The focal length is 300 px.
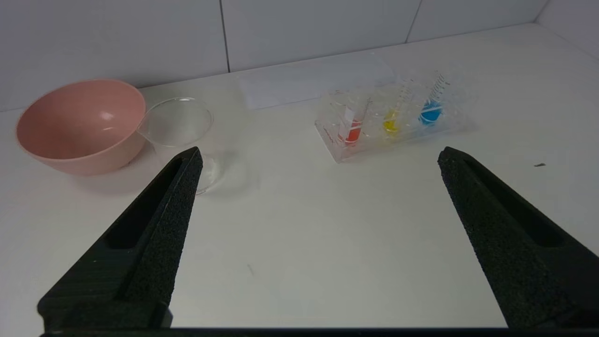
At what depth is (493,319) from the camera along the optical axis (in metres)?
0.341

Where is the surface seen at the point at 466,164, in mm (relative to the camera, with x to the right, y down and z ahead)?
(58, -1, 103)

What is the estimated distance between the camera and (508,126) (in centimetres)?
53.4

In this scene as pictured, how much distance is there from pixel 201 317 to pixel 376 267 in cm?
20.9

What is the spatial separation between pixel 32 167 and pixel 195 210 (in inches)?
9.74

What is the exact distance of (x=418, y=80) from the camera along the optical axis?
23.39 inches

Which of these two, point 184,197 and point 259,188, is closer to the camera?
point 184,197

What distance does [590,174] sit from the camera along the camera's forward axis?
1.582ft

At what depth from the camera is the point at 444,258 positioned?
381mm

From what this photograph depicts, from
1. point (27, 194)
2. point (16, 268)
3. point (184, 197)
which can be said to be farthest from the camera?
point (27, 194)

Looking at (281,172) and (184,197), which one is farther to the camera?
(281,172)

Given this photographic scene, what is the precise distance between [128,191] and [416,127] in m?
0.445

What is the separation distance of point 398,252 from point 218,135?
313mm

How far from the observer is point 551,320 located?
0.065 meters

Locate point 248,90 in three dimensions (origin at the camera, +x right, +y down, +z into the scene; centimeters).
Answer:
(-8.5, -13.6, 53.9)

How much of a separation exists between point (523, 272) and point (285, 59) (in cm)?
58.3

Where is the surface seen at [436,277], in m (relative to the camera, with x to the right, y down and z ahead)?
(0.171, 0.136, 0.366)

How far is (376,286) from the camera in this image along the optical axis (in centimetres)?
35.5

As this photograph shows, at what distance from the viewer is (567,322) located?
0.062m

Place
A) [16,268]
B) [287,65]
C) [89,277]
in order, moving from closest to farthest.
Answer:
[89,277] < [16,268] < [287,65]

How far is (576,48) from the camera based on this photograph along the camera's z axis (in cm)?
70.7

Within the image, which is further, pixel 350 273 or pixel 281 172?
pixel 281 172

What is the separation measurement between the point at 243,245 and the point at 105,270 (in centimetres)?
31.8
